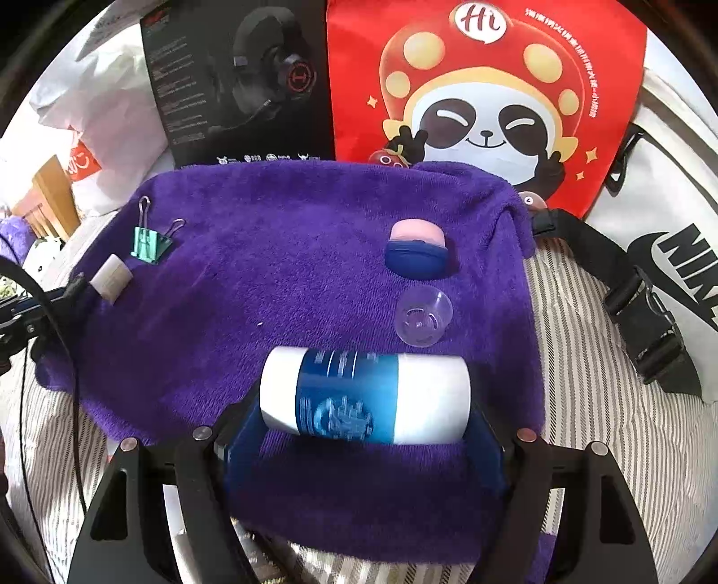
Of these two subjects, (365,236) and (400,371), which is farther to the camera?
(365,236)

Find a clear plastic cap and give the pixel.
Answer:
(423, 318)

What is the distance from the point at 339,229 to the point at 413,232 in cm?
5.4

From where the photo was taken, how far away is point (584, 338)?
0.141 meters

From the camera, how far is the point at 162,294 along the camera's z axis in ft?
0.512

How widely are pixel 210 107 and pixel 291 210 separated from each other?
0.152 m

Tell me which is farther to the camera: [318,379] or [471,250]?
[471,250]

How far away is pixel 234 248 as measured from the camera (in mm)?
177

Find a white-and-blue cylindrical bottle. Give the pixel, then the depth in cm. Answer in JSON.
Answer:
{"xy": [365, 395], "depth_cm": 8.6}

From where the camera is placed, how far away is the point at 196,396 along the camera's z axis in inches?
4.67

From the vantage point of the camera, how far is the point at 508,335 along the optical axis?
11.4cm

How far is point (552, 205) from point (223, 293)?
0.838ft

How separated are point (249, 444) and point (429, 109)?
0.209m

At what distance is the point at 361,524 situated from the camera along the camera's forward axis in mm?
88

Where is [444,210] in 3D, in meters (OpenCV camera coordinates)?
(0.054, -0.064, 0.175)

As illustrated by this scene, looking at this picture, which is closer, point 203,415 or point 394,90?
point 203,415

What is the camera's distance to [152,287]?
0.160m

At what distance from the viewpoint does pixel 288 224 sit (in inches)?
7.41

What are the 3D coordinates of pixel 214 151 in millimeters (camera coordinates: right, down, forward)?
(-159, -163, 227)
